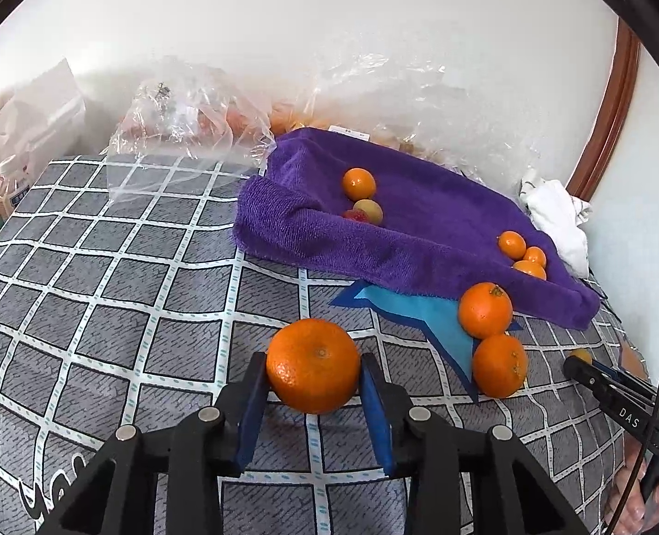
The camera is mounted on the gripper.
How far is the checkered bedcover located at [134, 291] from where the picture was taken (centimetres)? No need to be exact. Around 13 centimetres.
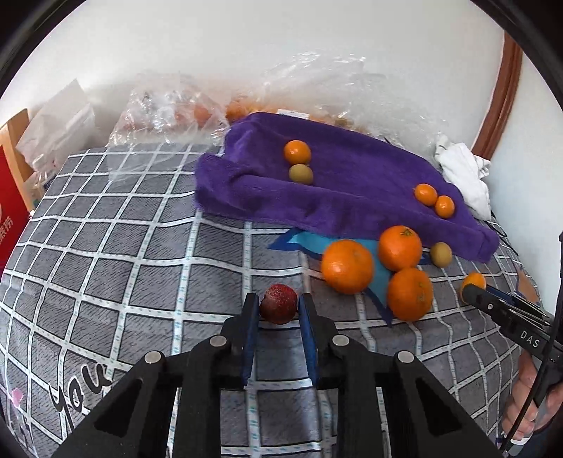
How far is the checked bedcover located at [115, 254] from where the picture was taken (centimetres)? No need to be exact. Around 14 centimetres.
